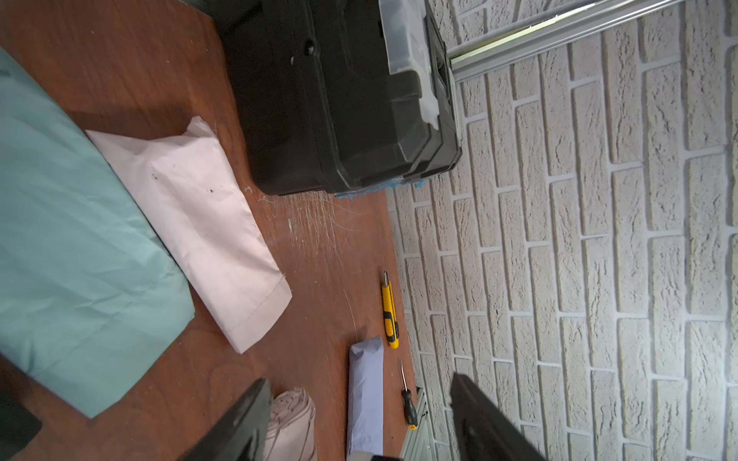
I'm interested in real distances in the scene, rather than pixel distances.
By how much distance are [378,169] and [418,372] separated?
2.163ft

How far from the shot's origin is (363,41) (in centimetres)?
19.3

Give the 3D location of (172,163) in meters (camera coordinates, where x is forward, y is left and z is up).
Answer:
(0.187, 0.138, 0.050)

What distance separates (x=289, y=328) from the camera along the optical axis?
30.2 centimetres

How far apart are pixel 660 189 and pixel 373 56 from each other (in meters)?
0.566

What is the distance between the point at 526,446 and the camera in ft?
0.205

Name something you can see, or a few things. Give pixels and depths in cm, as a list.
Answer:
- flat pink fabric sleeve (192, 224): 20.1 cm

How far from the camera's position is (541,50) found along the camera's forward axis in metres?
0.475

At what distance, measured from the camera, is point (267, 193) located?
0.927ft

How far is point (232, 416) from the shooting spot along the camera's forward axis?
2.90 inches

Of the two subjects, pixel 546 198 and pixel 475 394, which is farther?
pixel 546 198

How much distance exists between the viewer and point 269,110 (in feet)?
0.782

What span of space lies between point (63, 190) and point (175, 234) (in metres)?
0.059

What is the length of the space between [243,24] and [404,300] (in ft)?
2.013

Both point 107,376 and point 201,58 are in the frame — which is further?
point 201,58

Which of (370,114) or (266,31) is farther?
(266,31)

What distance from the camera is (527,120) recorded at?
1.669 feet

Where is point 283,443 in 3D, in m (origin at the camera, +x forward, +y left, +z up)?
(0.225, 0.069, -0.167)
